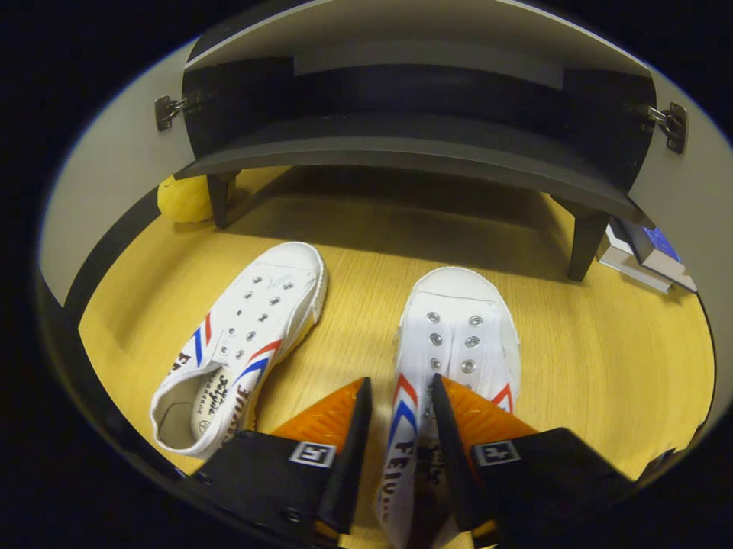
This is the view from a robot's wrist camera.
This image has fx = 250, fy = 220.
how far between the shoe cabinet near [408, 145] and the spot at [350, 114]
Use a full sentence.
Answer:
As the crow flies, the shoe cabinet near [408, 145] to the spot at [350, 114] is 20.7 cm.
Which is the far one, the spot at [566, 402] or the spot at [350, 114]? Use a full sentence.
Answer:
From the camera's viewpoint, the farther of the spot at [566, 402] and the spot at [350, 114] is the spot at [350, 114].
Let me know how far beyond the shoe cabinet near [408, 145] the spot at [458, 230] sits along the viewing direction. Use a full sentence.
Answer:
The extra depth of the spot at [458, 230] over the shoe cabinet near [408, 145] is 9.6 cm.
